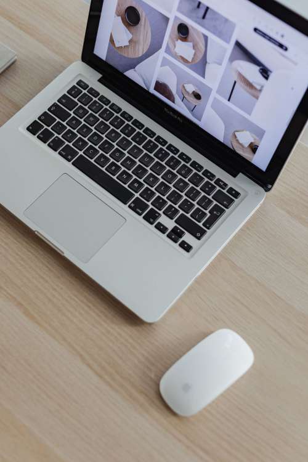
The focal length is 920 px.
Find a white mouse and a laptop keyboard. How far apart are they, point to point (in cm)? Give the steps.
White mouse: pixel (205, 372), depth ≈ 103.6 cm
Laptop keyboard: pixel (133, 165), depth ≈ 115.8 cm
Gap in the image plane ≈ 25.4 cm
Depth gap = 115.8 - 103.6 = 12.2 cm
Total distance = √(gap in the image plane² + depth gap²) = √(25.4² + 12.2²) = 28.2 cm
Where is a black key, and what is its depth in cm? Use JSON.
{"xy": [103, 179], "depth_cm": 114.9}
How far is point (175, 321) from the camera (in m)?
1.109
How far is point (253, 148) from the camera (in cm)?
112.7
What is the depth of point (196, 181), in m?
1.153
